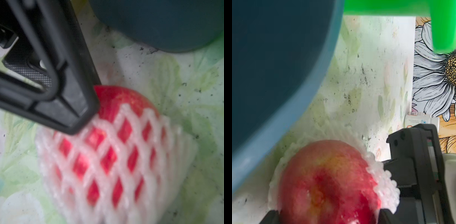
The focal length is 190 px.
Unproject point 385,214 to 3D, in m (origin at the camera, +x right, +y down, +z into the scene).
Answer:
(0.019, 0.045, 0.089)

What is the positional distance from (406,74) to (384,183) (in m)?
0.437

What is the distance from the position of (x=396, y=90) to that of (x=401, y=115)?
0.289 feet

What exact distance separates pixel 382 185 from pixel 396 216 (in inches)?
2.08

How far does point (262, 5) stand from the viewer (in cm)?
6.4

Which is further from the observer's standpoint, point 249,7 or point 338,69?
point 338,69

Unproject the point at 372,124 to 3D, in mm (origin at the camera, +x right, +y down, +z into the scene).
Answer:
(43, 19, 294)

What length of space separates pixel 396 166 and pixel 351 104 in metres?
0.088

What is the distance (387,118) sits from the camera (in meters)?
0.372

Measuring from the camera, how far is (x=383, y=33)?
1.025 ft

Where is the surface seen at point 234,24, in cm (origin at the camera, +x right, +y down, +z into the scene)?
(-4.2, -3.1, 6.9)

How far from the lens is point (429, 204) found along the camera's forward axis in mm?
146

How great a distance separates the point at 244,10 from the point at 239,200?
9.0cm

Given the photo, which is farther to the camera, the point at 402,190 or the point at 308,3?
the point at 402,190

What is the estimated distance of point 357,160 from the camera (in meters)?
0.110

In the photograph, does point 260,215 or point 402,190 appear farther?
point 402,190

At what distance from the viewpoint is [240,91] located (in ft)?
0.150

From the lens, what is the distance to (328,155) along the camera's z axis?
0.349 ft

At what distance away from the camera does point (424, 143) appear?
0.527ft

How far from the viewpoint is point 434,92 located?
0.674m

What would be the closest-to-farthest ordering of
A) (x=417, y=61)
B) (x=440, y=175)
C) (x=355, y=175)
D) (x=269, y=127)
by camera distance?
(x=269, y=127), (x=355, y=175), (x=440, y=175), (x=417, y=61)

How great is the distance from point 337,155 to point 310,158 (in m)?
0.015

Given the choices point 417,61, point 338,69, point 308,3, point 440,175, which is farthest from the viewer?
point 417,61
